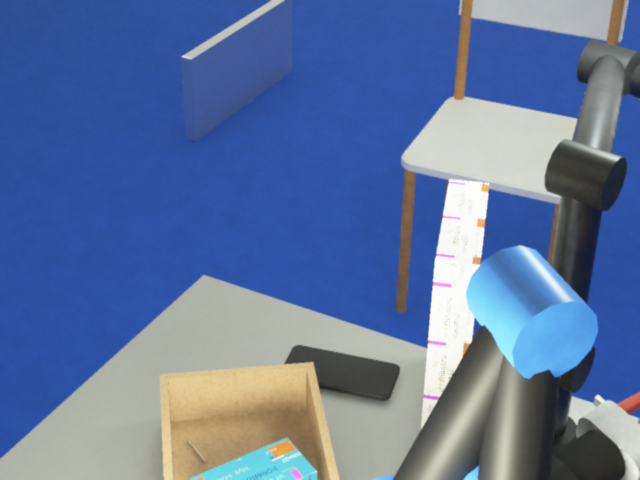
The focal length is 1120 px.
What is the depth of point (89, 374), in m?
2.759
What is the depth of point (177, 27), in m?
4.638
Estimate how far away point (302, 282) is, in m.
3.105
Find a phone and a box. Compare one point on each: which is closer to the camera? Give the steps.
Phone: pixel (348, 372), depth ~ 156.0 cm
Box: pixel (453, 285), depth ~ 130.4 cm
Compare the depths: 130.4 < 156.0
Closer: box
